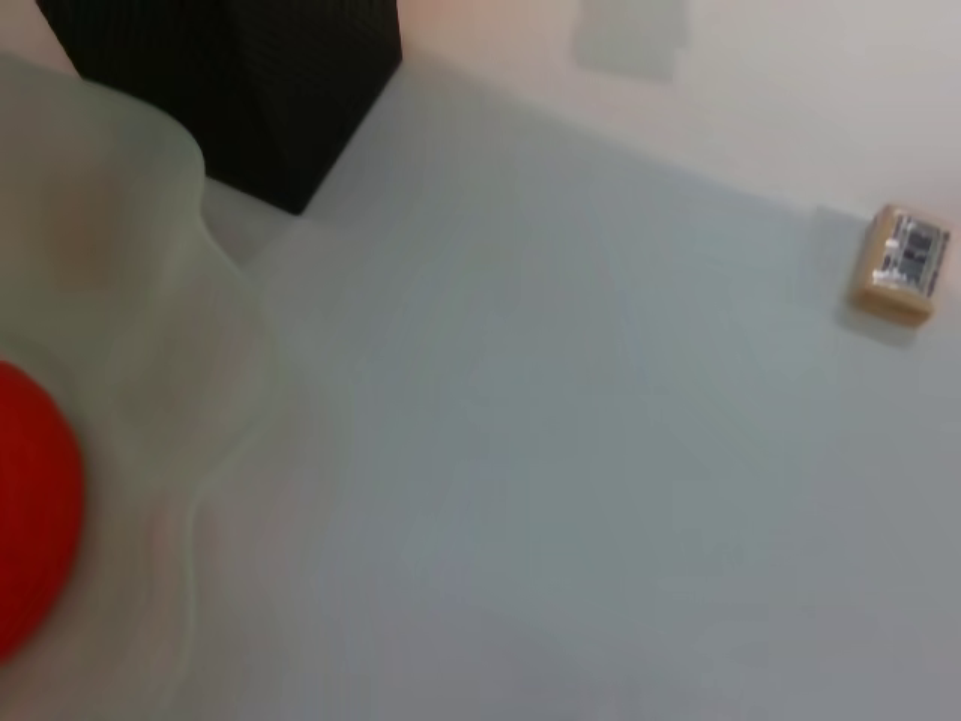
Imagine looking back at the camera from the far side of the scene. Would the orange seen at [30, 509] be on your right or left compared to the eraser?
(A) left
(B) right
B
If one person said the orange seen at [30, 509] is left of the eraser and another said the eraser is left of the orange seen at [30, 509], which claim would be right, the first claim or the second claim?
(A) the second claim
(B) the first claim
B
